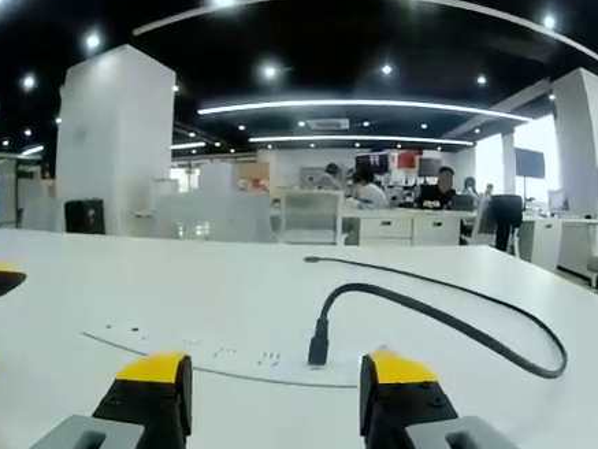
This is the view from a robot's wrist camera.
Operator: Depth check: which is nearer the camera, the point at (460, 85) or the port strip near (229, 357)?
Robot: The port strip near (229, 357)
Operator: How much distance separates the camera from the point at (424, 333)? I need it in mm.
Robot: 284 mm
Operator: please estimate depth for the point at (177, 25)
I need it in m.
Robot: 2.518 m
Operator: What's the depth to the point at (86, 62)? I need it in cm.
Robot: 219.7 cm
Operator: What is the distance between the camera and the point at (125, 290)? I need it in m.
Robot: 0.392 m
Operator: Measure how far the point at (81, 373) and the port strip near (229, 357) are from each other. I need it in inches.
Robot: 5.5 in
